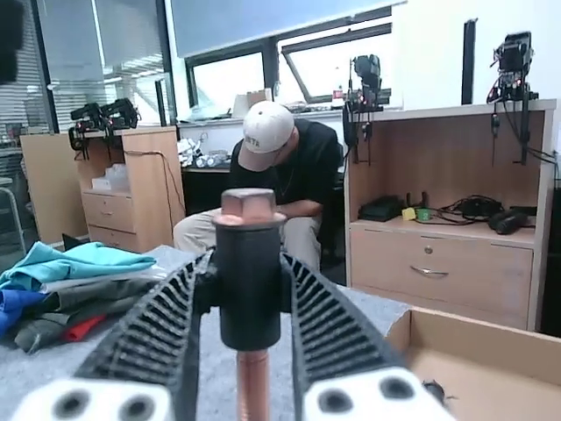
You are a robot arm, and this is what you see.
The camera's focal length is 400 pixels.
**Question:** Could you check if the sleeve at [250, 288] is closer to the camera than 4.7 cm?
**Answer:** no

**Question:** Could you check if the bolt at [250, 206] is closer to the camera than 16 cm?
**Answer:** yes

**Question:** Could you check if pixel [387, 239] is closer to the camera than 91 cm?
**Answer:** no

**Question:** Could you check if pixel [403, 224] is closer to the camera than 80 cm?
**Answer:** no

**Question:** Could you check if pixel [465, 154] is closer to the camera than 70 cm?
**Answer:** no

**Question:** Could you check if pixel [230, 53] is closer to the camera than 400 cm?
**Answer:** yes

